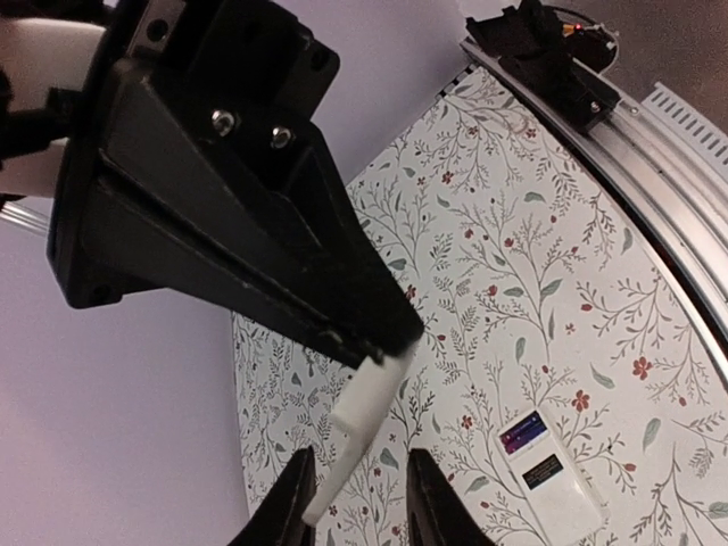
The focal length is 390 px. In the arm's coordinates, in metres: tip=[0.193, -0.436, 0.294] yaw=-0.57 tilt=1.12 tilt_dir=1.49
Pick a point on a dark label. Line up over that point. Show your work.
Dark label: pixel (547, 469)
Going straight down, the gripper lands at: (591, 434)
Error right in the picture ≈ -0.039 m
Error up in the picture ≈ -0.025 m
Picture right, in the arm's axes = (cos(yaw), sin(yaw)) = (cos(-0.57), sin(-0.57)) = (0.842, -0.540)
Picture up, in the arm's axes = (-sin(yaw), cos(yaw)) = (0.540, 0.842)
Move = error right * picture right + error up * picture up = -0.039 * (0.842, -0.540) + (-0.025) * (0.540, 0.842) = (-0.046, 0.000) m
Target = tip + move = (0.193, -0.436) + (-0.046, 0.000) = (0.147, -0.436) m
Length of the move = sqrt((-0.046)^2 + 0.000^2) = 0.046 m
Lined up already (within 0.02 m)? 0.046 >= 0.02, so no
